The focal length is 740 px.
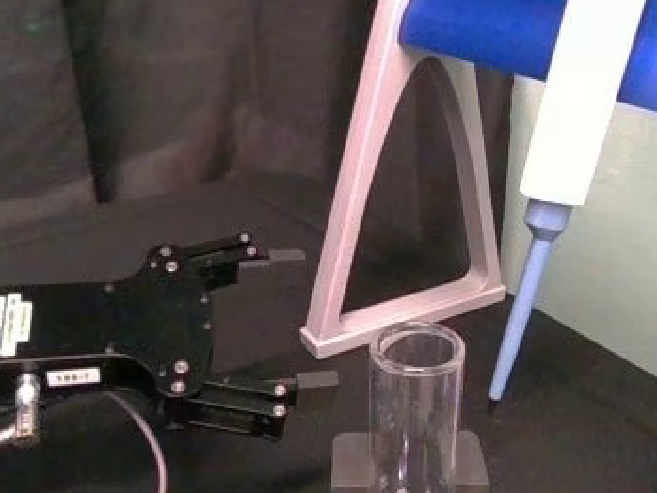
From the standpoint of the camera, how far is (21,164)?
2.278ft

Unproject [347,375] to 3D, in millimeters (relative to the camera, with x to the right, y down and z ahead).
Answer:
(13, 85, 491)

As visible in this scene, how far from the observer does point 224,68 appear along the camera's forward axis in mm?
755

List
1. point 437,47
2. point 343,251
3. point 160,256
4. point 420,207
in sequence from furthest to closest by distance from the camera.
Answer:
point 420,207
point 343,251
point 437,47
point 160,256

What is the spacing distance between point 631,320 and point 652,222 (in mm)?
130

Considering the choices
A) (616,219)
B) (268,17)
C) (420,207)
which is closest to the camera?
(268,17)

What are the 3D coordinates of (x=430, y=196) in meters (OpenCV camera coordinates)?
(0.126, -0.062, 0.918)

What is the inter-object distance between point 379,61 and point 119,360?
0.779 feet

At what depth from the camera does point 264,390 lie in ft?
1.053

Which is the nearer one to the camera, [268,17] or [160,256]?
[160,256]

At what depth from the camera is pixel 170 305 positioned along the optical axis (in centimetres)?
34.0

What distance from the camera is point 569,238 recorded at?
898 mm

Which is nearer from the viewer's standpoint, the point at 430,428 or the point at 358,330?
the point at 430,428

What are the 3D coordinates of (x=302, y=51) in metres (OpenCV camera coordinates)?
(-0.027, -0.205, 0.775)

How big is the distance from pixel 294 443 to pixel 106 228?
350 mm

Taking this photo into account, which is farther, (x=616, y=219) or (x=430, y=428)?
(x=616, y=219)

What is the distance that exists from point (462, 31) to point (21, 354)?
270 mm

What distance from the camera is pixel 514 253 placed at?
3.096 feet

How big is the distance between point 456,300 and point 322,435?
0.571ft

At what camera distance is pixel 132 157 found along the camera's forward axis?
747 millimetres

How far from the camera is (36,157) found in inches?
27.46

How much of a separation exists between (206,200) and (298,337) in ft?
0.885

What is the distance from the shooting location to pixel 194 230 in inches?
27.15
